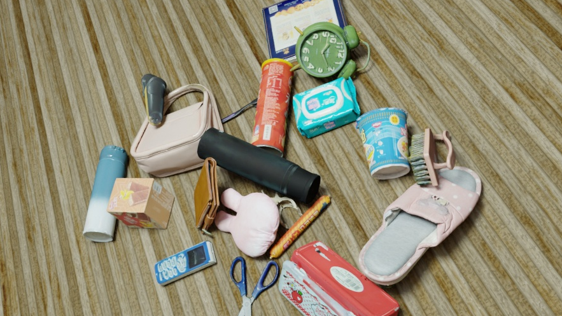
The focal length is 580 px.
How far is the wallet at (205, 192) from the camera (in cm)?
114.6
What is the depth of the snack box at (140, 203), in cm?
121.5
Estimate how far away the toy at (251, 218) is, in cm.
111.7
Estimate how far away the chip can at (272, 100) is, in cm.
121.7
